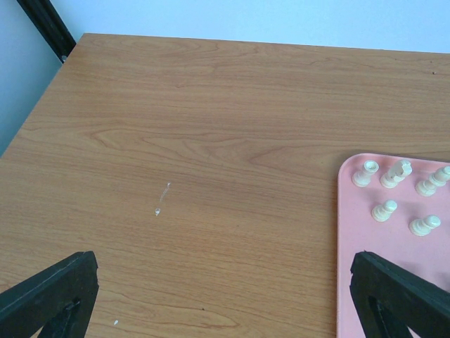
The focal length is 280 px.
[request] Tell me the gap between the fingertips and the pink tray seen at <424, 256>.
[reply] 24.4 centimetres
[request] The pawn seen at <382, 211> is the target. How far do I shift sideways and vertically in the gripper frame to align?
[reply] right 15.0 centimetres and down 7.3 centimetres
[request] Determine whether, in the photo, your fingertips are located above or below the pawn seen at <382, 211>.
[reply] below
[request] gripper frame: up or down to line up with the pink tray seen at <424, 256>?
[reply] down
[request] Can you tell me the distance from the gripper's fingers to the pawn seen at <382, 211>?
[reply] 22.2 centimetres
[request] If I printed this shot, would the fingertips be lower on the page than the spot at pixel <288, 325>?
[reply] no
